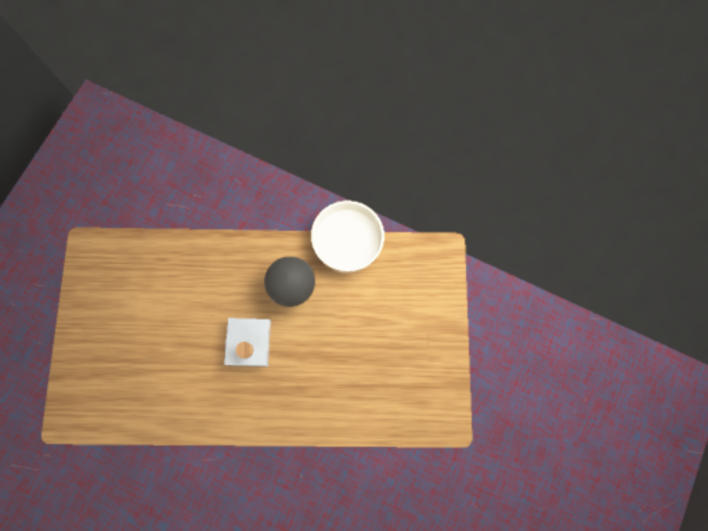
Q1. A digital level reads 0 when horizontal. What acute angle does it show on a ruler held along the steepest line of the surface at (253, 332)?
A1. around 0 degrees

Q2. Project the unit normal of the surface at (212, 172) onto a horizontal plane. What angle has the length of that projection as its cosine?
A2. around 90 degrees

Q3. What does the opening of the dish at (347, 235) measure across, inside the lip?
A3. around 9 centimeters

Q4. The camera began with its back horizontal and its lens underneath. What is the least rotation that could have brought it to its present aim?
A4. around 13 degrees

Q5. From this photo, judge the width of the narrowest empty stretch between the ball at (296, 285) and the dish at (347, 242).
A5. around 2 centimeters

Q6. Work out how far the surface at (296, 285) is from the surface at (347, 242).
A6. around 11 centimeters

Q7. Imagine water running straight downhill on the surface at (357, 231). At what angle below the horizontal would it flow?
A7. around 0 degrees

